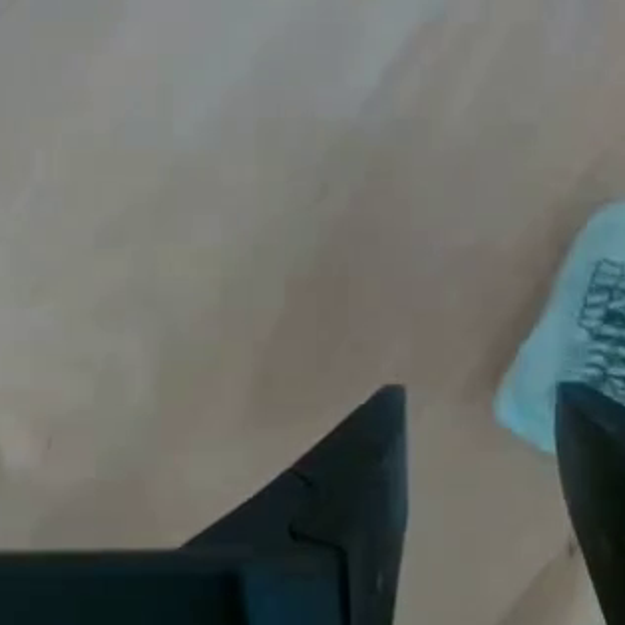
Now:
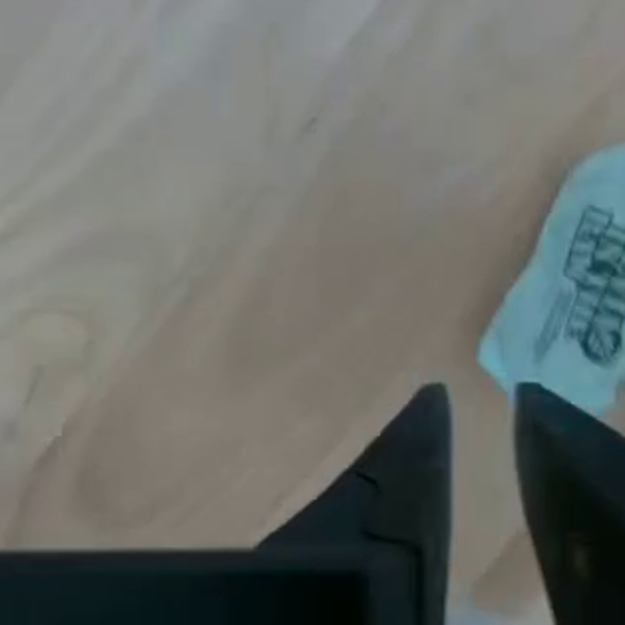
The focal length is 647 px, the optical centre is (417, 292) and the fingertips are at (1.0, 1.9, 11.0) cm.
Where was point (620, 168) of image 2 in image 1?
out of view
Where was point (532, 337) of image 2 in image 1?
[546, 387]
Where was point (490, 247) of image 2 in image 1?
[504, 301]
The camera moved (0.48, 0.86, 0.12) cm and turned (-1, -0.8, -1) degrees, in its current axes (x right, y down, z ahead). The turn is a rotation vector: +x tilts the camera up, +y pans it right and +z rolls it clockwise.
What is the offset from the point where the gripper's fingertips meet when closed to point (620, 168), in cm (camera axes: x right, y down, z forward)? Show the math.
Match in image 1: out of view, so can't triangulate
Depth by eye ≈ 12.7 cm
Right of the camera = (x − centre x) × depth / focal length = (620 − 417) × 12.7 / 647 = 4.0 cm
Down from the camera = (y − centre y) × depth / focal length = (168 − 292) × 12.7 / 647 = -2.4 cm
From the fingertips = (right, down, depth) − fingertips = (4.0, -2.4, 12.7) − (1.0, 1.9, 11.0) = (3.0, -4.3, 1.7) cm
Between the fingers? no
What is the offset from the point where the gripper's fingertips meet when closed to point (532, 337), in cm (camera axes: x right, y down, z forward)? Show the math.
Match in image 1: (546, 387)
Lens distortion: small
Corrected for the turn = (546, 387) rotated by (1, 0.8, 1) degrees = (554, 378)
Disparity in y = 378 − 337 = 41 px
Pixels from centre = 378 − 292 = 86 px
Depth = (focal length × move down − pixels from centre × move ahead) / disparity = (647 × 0.86 − 86 × 0.12) / 41 = (556.42 − 10.32) / 41 = 546.1 / 41 = 13.3 cm
Right of the camera = (x − centre x) × depth / focal length = (532 − 417) × 13.3 / 647 = 2.4 cm
Down from the camera = (y − centre y) × depth / focal length = (337 − 292) × 13.3 / 647 = 0.9 cm
From the fingertips = (right, down, depth) − fingertips = (2.4, 0.9, 13.3) − (1.0, 1.9, 11.0) = (1.4, -1.0, 2.3) cm
Between the fingers? no
